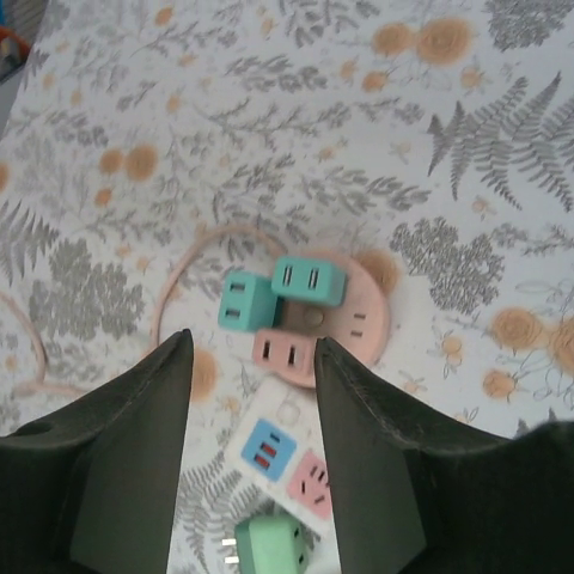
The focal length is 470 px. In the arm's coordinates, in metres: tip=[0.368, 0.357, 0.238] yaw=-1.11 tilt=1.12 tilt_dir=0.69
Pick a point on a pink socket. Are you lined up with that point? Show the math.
Pink socket: pixel (358, 323)
Going straight down, the gripper lands at: (384, 365)
Offset right in the image ≈ -0.011 m
Offset up in the image ≈ 0.029 m
Image right, in the arm's axes = (cos(yaw), sin(yaw)) = (cos(-1.11), sin(-1.11)) = (0.445, -0.896)
Image up, in the arm's axes = (-sin(yaw), cos(yaw)) = (0.896, 0.445)
Move = offset right · image right + offset up · image up = -0.011 · (0.445, -0.896) + 0.029 · (0.896, 0.445) = (0.021, 0.023) m
Goal = tip + move = (0.368, 0.357) + (0.021, 0.023) = (0.389, 0.380) m
Distance to move = √(0.021² + 0.023²) = 0.031 m
Lined up (within 0.02 m)? 0.031 ≥ 0.02, so no
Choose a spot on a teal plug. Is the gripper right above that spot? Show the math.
Teal plug: pixel (270, 547)
Going straight down, the gripper lands at: (384, 365)
Offset right in the image ≈ -0.081 m
Offset up in the image ≈ -0.129 m
Image right, in the arm's axes = (cos(yaw), sin(yaw)) = (cos(-1.11), sin(-1.11)) = (0.445, -0.896)
Image up, in the arm's axes = (-sin(yaw), cos(yaw)) = (0.896, 0.445)
Move = offset right · image right + offset up · image up = -0.081 · (0.445, -0.896) + (-0.129) · (0.896, 0.445) = (-0.152, 0.015) m
Goal = tip + move = (0.368, 0.357) + (-0.152, 0.015) = (0.216, 0.372) m
Distance to move = √((-0.152)² + 0.015²) = 0.153 m
Lined up (within 0.02 m)? 0.153 ≥ 0.02, so no
